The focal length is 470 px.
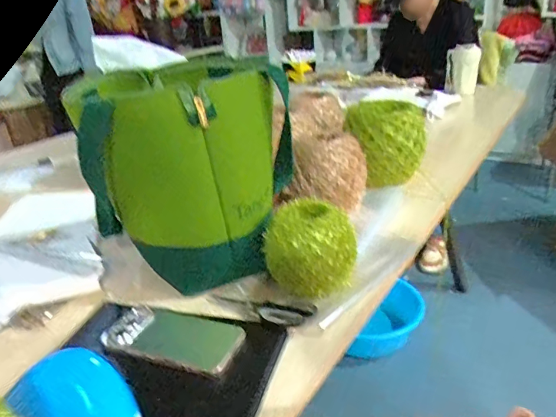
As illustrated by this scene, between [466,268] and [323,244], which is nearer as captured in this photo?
[323,244]

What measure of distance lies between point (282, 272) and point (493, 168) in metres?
1.987

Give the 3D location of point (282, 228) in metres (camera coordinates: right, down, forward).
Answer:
(0.006, 0.026, 0.628)

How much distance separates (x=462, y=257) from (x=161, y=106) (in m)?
1.588

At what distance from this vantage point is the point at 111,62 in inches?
42.30

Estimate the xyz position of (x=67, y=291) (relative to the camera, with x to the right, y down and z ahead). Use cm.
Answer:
(-29.7, 11.8, 67.3)

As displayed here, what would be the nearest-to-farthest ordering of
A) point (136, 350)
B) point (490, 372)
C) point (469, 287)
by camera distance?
1. point (136, 350)
2. point (490, 372)
3. point (469, 287)

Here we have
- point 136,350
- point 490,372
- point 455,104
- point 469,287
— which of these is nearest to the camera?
point 136,350

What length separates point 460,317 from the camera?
1713 millimetres

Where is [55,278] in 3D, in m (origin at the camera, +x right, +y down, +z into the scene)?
(-0.315, 0.099, 0.673)

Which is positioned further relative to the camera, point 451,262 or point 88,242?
point 451,262

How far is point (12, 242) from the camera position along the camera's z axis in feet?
2.563

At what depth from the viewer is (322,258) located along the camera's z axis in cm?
60.7

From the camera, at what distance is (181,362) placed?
51.2 centimetres

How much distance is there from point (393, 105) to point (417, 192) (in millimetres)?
192

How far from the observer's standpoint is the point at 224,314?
62.2 centimetres

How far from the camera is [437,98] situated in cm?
145.8

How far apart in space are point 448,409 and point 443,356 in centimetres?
22.9

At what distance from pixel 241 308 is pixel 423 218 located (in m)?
0.440

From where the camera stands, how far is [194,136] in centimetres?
59.7

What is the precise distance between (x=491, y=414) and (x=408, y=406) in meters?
0.326

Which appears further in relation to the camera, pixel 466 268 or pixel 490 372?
pixel 466 268

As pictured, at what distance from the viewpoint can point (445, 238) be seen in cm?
197.7
